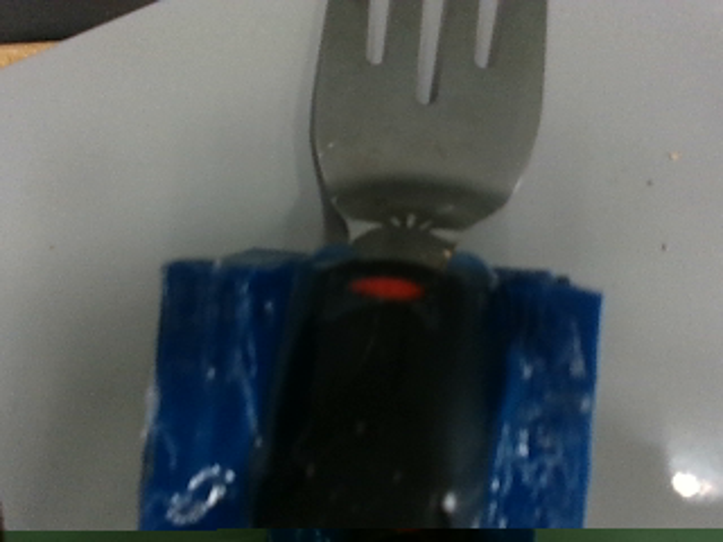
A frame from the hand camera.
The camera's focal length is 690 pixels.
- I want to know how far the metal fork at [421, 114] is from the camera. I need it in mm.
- 129 millimetres
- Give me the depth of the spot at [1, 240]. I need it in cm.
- 14 centimetres
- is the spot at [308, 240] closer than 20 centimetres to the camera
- yes
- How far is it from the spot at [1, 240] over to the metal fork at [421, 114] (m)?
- 0.08 metres
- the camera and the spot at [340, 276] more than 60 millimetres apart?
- yes
